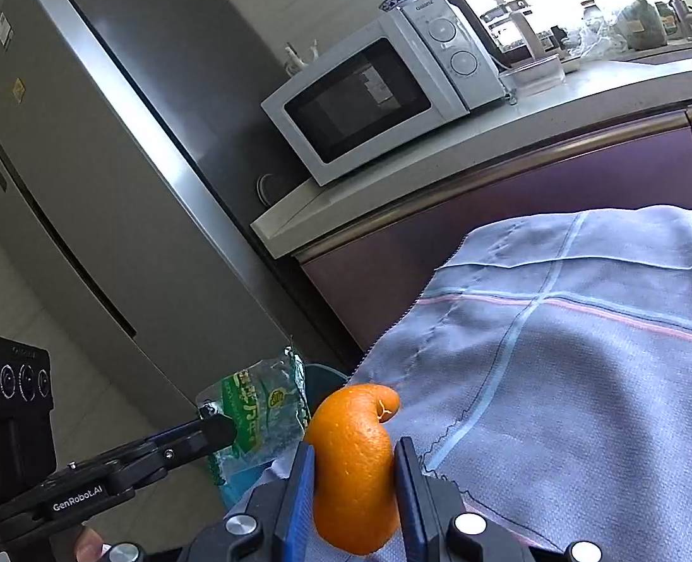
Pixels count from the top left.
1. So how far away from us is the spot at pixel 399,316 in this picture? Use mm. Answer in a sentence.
The spot at pixel 399,316 lies at roughly 719 mm from the camera.
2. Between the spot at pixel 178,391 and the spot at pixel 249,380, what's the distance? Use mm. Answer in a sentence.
The segment joining the spot at pixel 178,391 and the spot at pixel 249,380 has a length of 987 mm.
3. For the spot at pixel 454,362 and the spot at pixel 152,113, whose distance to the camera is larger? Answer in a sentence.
Ranking the spot at pixel 454,362 and the spot at pixel 152,113 by depth, the farther comes out as the spot at pixel 152,113.
